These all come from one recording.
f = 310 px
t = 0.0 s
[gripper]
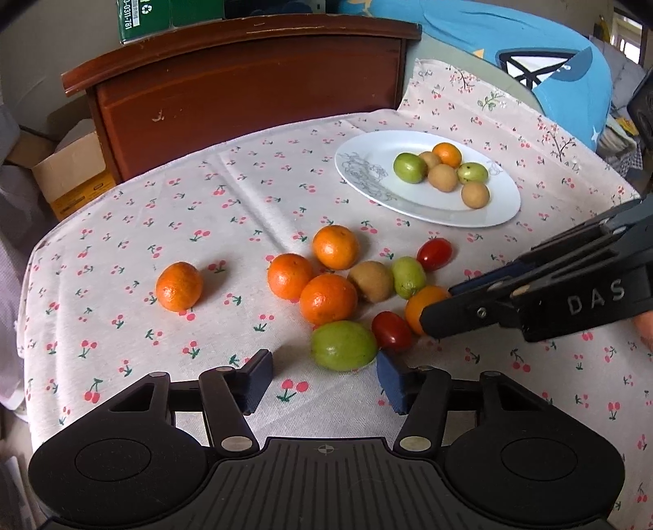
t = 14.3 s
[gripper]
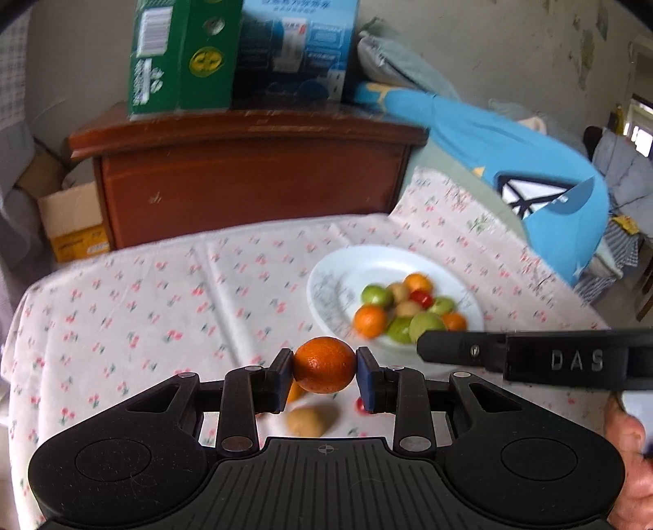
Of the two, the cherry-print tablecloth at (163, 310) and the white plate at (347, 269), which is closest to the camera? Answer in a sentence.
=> Pretty sure it's the cherry-print tablecloth.
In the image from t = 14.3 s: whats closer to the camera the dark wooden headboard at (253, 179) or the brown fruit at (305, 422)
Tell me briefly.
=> the brown fruit
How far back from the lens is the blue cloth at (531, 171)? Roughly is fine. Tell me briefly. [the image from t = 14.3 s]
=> 12 inches.
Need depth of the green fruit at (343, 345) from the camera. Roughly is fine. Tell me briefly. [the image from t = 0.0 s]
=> About 6 inches from the camera.
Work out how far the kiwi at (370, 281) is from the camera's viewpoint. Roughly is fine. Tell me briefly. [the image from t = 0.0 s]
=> Roughly 7 inches.
